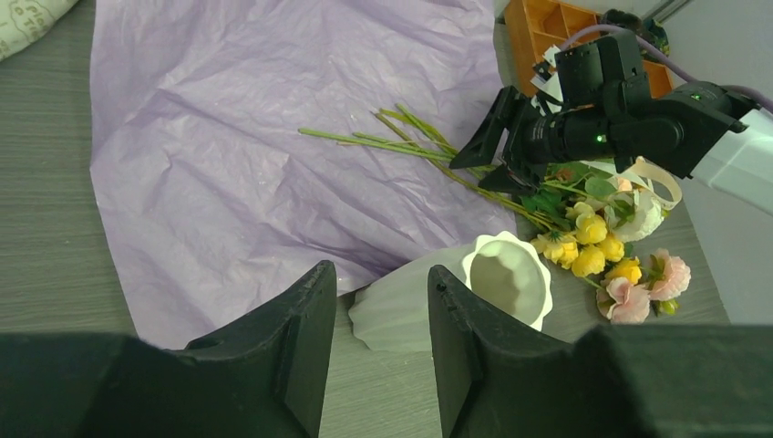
Seen from the wrist camera, should the robot steer its gripper right or left to approach the vase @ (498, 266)?
Answer:
right
To open up the sideways distance to the vase, should the arm shift right or left as seen by the wrist camera?
Answer:
left
Should the camera swing left or right to carry the purple paper @ (237, 200) away from the centre of the view?
Answer:
right
